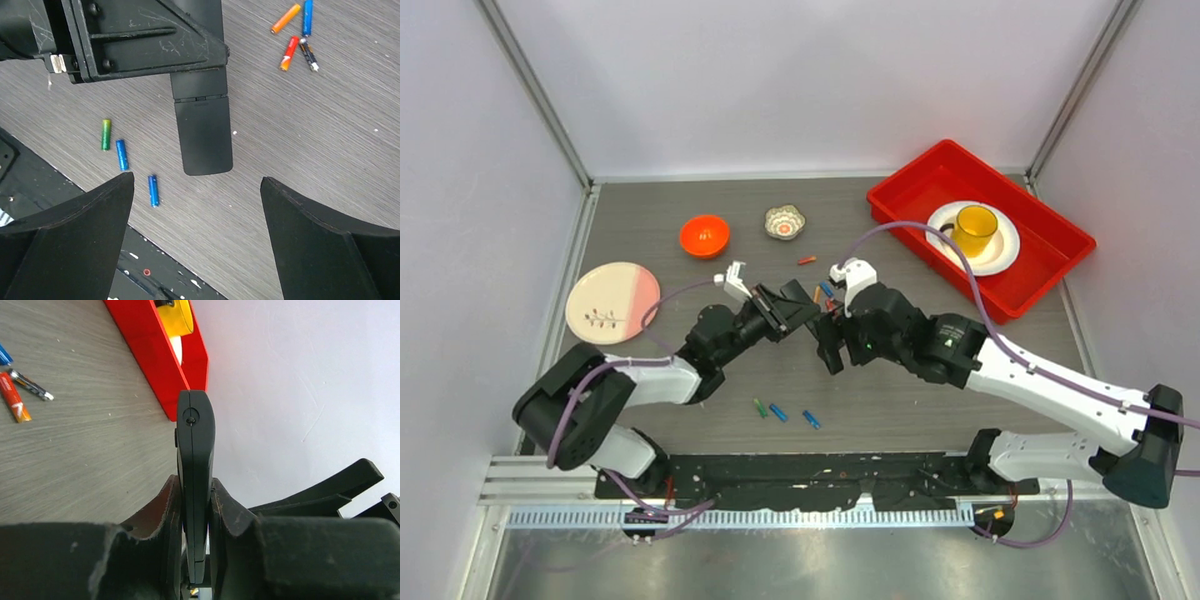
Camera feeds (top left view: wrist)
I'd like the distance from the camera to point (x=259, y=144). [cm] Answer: 31.7
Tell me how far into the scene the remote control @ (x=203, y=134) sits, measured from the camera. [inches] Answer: 6.8
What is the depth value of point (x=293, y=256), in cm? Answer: 9.7
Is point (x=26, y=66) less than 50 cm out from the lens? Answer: Yes.
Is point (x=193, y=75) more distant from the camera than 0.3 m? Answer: No.
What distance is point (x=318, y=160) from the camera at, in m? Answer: 0.308
